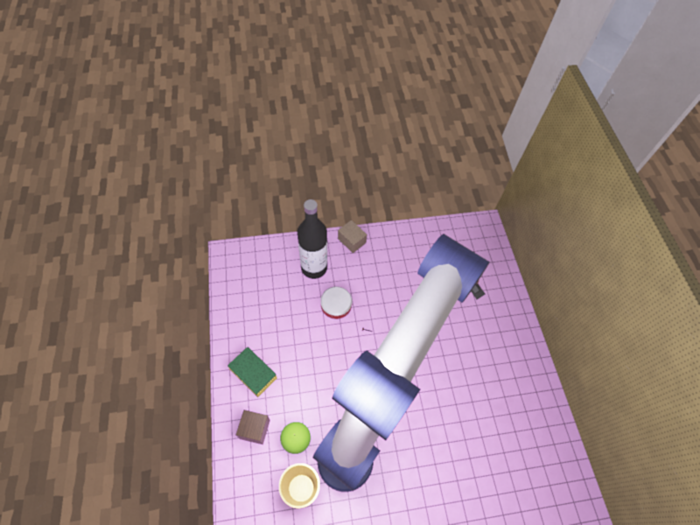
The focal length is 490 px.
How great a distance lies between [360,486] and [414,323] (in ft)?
1.541

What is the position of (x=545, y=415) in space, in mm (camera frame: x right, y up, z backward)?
(485, -379, -1203)

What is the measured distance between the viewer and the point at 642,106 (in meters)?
1.832

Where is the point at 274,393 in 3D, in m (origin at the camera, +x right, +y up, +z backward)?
(-0.188, -0.325, -1.204)

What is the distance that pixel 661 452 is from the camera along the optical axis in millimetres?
907

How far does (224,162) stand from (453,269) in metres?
1.759

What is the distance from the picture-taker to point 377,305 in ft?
4.364

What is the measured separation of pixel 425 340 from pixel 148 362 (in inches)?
56.33

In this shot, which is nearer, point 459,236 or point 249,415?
point 249,415

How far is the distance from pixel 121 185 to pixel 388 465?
1.865 m

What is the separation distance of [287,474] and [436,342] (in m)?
0.497

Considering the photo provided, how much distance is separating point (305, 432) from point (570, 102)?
0.941 m

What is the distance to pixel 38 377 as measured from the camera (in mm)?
1853

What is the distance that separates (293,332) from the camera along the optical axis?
1.283 metres

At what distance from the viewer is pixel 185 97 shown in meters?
2.604

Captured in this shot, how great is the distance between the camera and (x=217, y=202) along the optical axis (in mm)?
2279

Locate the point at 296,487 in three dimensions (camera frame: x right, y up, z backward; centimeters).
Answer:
(-12.2, -51.0, -109.9)

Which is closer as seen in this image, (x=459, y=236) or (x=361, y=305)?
(x=361, y=305)

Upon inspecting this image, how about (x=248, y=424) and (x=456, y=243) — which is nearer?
(x=456, y=243)

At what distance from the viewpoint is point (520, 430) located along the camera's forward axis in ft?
3.881

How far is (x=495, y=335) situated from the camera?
1.301m

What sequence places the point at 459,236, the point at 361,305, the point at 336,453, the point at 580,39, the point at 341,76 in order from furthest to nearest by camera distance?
1. the point at 341,76
2. the point at 580,39
3. the point at 459,236
4. the point at 361,305
5. the point at 336,453

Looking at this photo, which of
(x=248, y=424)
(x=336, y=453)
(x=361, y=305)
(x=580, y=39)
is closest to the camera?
(x=336, y=453)
